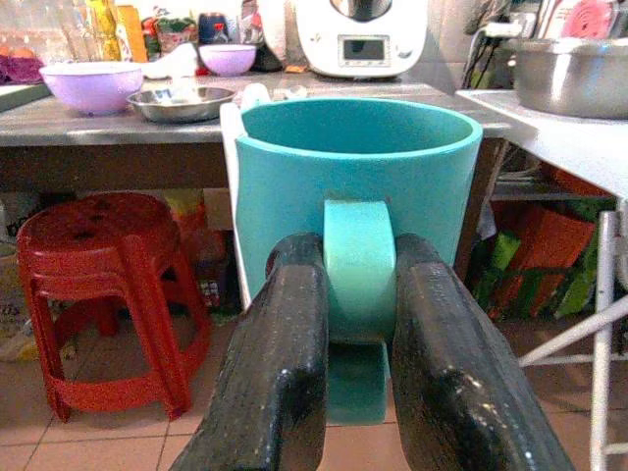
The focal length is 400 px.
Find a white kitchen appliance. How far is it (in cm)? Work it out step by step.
Location: (351, 38)
Edges: (299, 38), (424, 38)
Apparent span = 424 - 299 = 125 px
Actual span ~ 28.1 cm
Distance from the camera = focal length * actual span / apparent span = 400 * 28.1 / 125 = 89.9 cm
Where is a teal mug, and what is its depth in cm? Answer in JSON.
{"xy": [360, 172], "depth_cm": 8.7}
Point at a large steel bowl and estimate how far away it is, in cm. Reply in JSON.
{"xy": [567, 76], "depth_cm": 61.8}
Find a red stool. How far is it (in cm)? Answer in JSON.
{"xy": [99, 250], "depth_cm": 76.9}
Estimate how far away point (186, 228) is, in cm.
116.2
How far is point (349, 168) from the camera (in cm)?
8.7
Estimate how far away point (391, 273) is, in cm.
7.8
